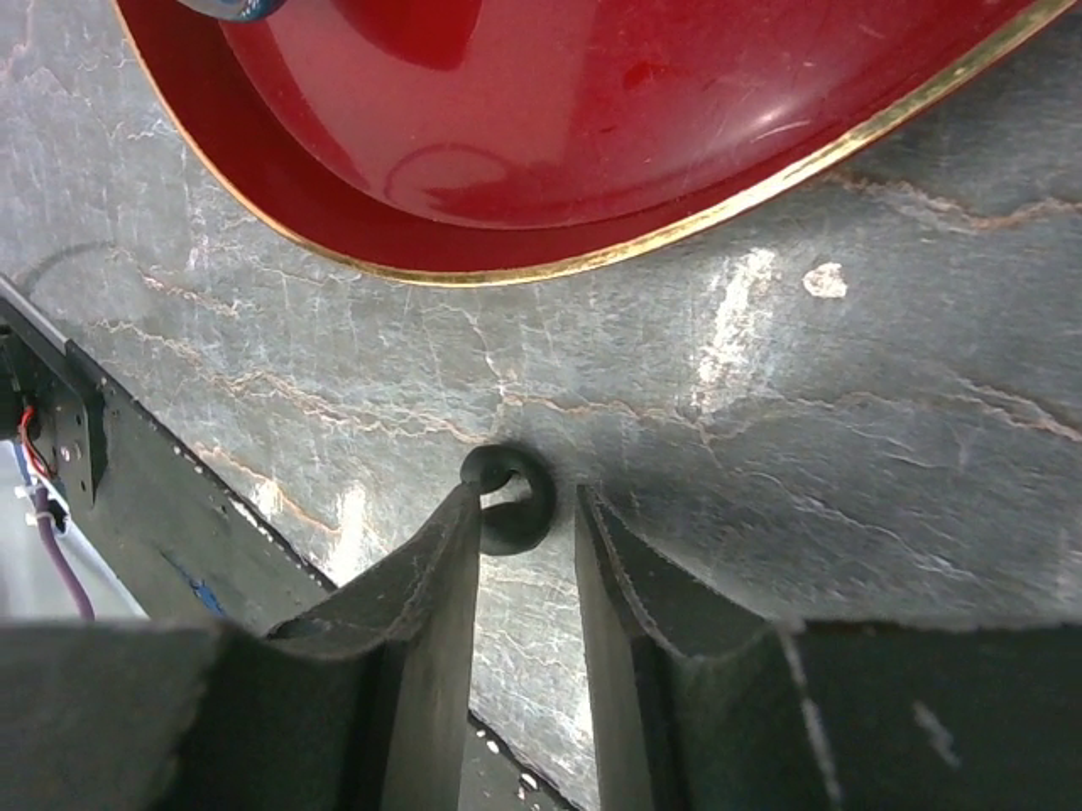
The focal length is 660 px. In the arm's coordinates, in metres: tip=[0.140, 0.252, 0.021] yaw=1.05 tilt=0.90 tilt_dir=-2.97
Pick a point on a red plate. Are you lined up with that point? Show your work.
Red plate: at (445, 142)
Where the gripper would land if lowered straight down: (550, 489)
Gap right in the image ~ -0.029 m
Gap up in the image ~ 0.079 m
Image right, in the arm's axes = (cos(yaw), sin(yaw)) = (cos(1.05), sin(1.05)) = (0.498, 0.867)
Image up, in the arm's axes = (-sin(yaw), cos(yaw)) = (-0.867, 0.498)
Move = gap right * image right + gap up * image up = -0.029 * (0.498, 0.867) + 0.079 * (-0.867, 0.498) = (-0.083, 0.014) m
New position = tip + move = (0.140, 0.252) + (-0.083, 0.014) = (0.057, 0.266) m
Distance to move = sqrt((-0.083)**2 + 0.014**2) = 0.084 m
Lined up (within 0.02 m)? 0.084 >= 0.02, so no
